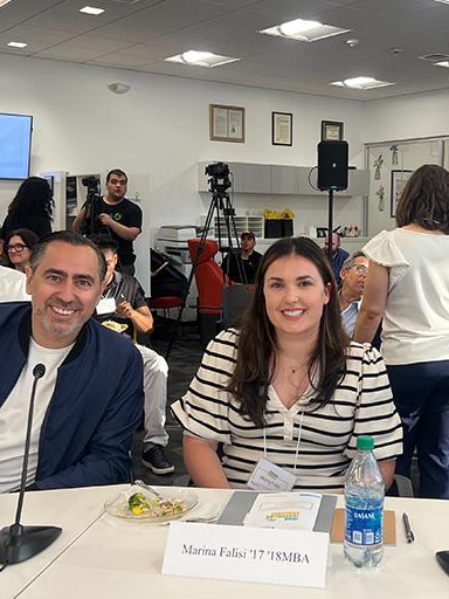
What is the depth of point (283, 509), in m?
1.66
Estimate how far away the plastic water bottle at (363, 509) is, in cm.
144.0
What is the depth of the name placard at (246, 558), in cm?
141.5
